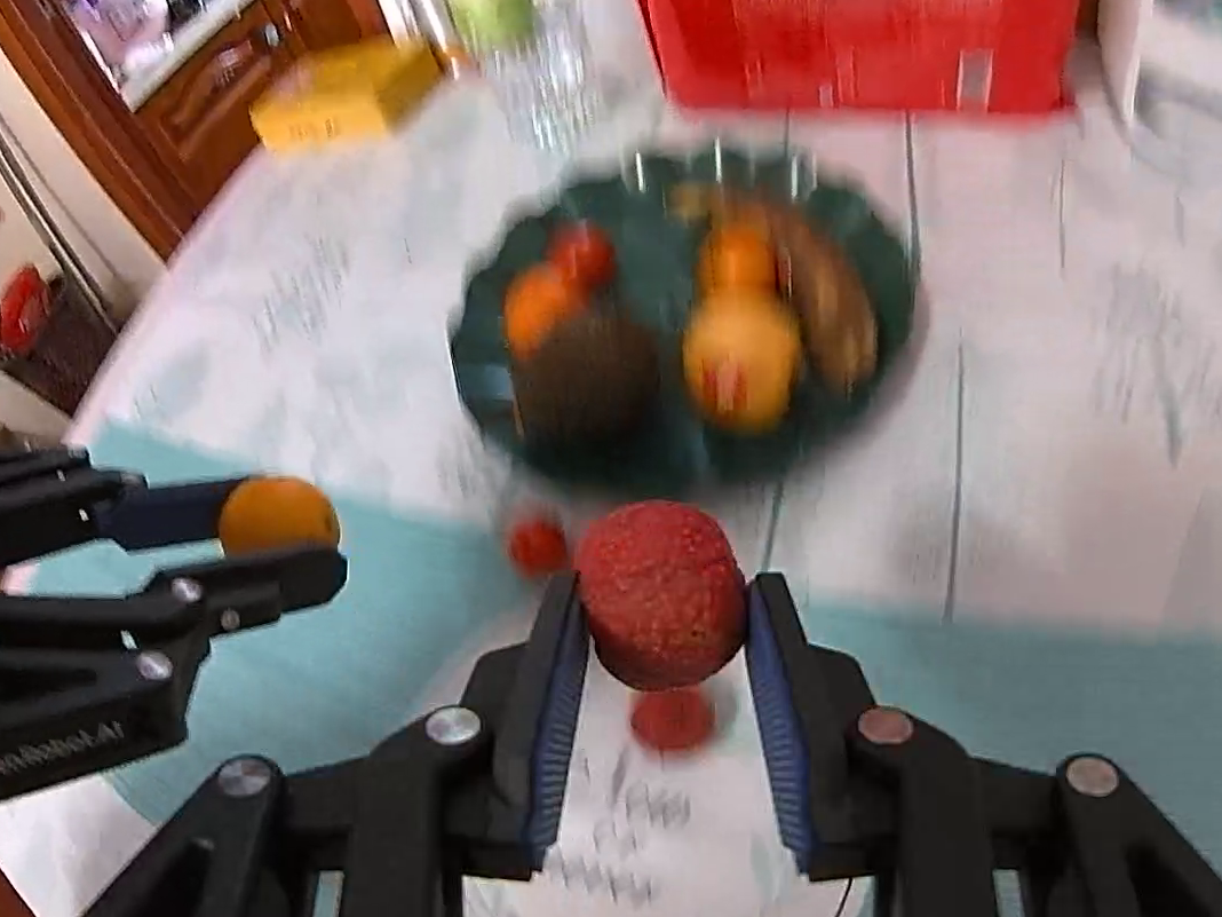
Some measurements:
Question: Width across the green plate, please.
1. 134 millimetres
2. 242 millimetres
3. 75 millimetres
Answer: 2

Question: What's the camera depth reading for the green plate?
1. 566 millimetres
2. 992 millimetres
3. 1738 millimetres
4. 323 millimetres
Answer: 4

